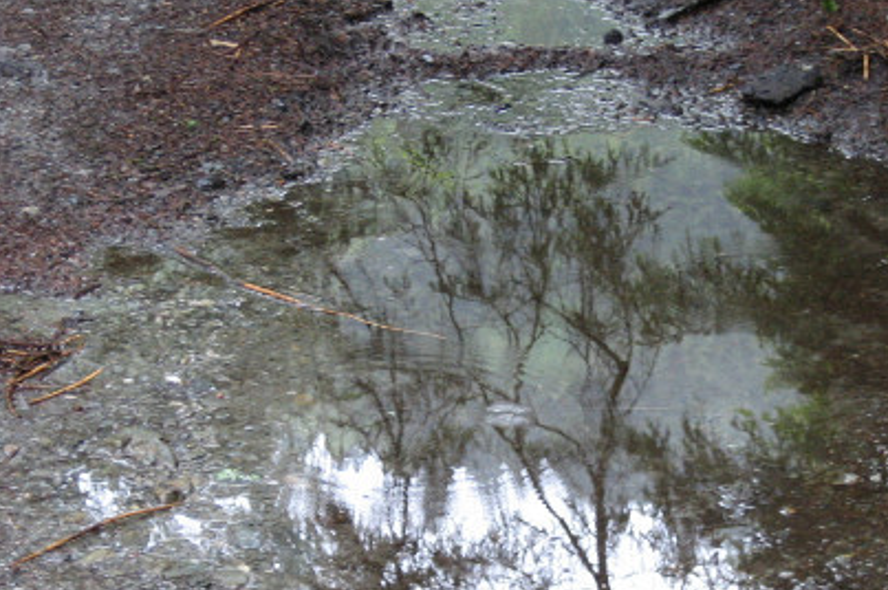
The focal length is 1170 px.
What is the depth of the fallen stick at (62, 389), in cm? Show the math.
Opposite edges: (29, 405), (102, 372)
Real size: about 22.7 cm
Size in the image = sqrt((102 - 29)^2 + (405 - 372)^2) = 80 px
Distance from the camera = focal length * real size / size in the image = 1170 * 22.7 / 80 = 332.0 cm
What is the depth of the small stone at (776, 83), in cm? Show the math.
Opposite edges: (746, 103), (818, 68)
Real size: about 32.7 cm
Size in the image = sqrt((818 - 746)^2 + (103 - 68)^2) = 80 px
Distance from the camera = focal length * real size / size in the image = 1170 * 32.7 / 80 = 478.2 cm
